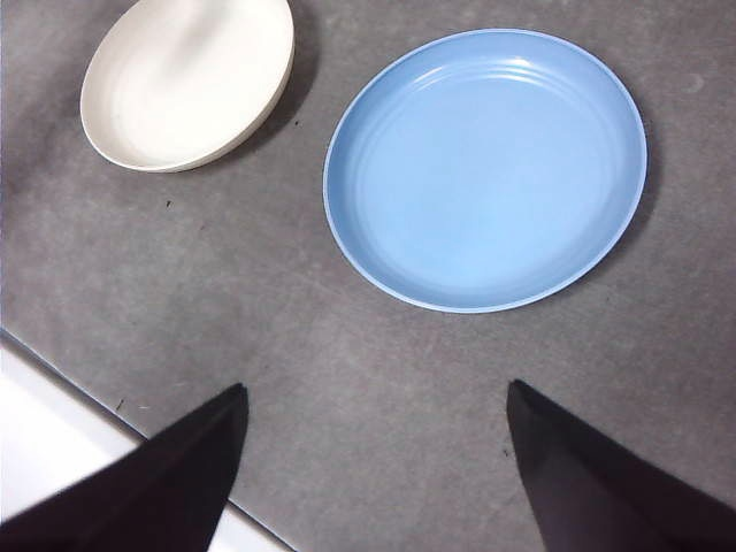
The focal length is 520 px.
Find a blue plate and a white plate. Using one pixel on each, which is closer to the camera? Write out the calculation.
Blue plate: pixel (485, 166), depth ≈ 34.8 cm
White plate: pixel (190, 77), depth ≈ 44.2 cm
Depths: 34.8 < 44.2
Answer: blue plate
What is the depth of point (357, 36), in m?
0.419
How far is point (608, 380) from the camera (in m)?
0.288
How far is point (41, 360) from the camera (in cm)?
40.6
